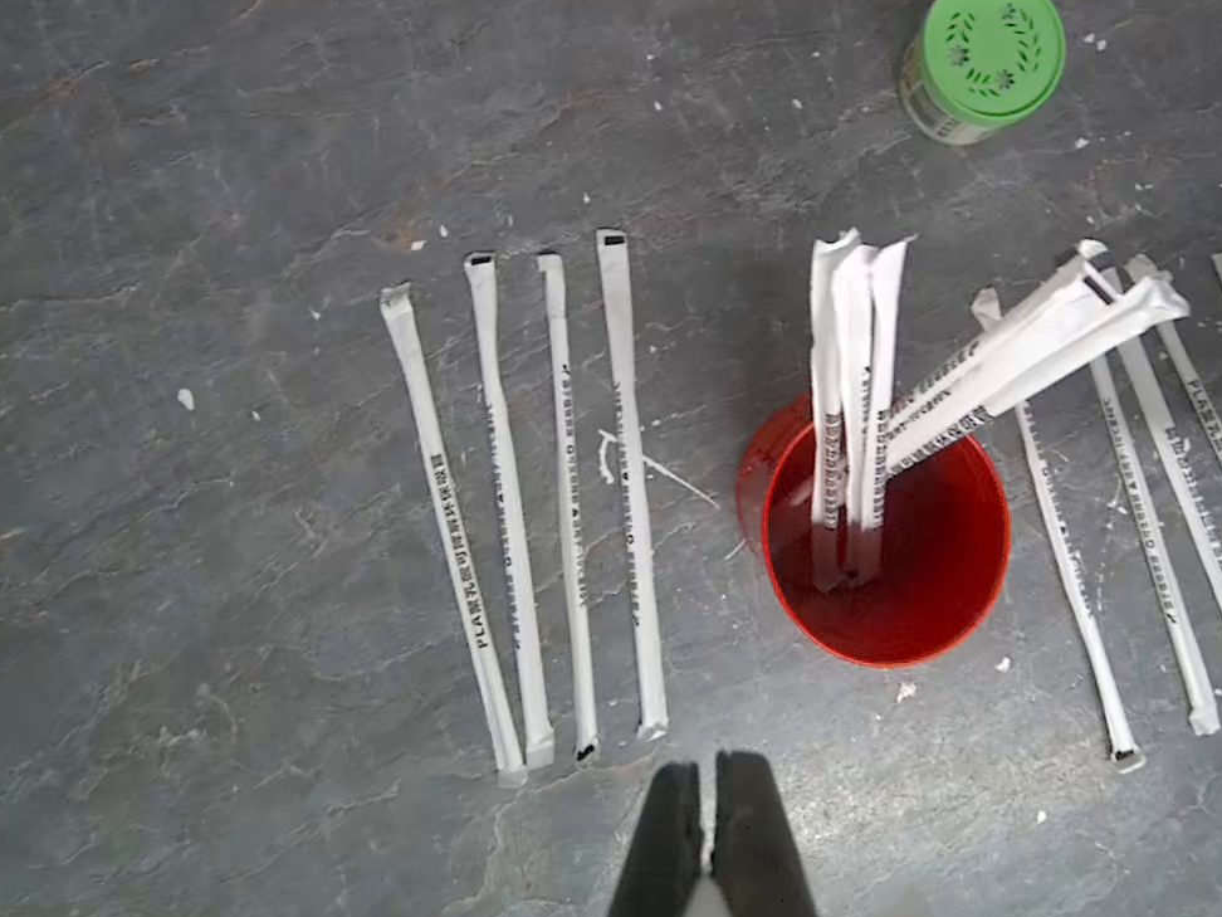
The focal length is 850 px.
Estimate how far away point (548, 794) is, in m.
0.409
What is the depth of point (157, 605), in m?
0.403
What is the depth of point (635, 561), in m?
0.415
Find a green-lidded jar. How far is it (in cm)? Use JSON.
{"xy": [985, 53], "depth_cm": 39.6}
